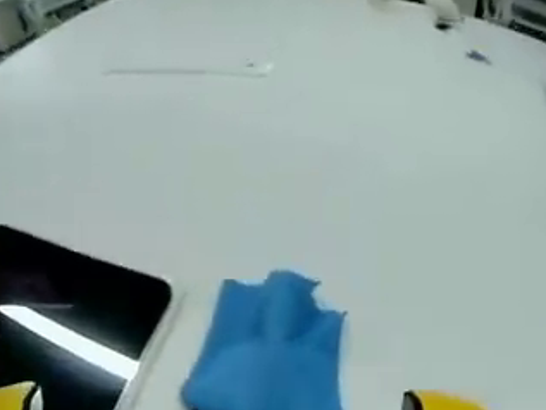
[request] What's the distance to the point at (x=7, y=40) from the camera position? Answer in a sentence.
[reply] From the viewpoint of this photo, the point at (x=7, y=40) is 339.5 centimeters away.
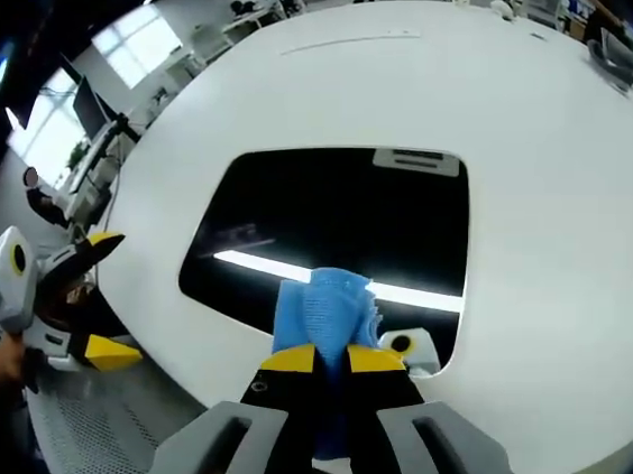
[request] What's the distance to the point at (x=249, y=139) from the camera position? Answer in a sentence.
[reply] From the viewpoint of this photo, the point at (x=249, y=139) is 26.6 centimeters away.
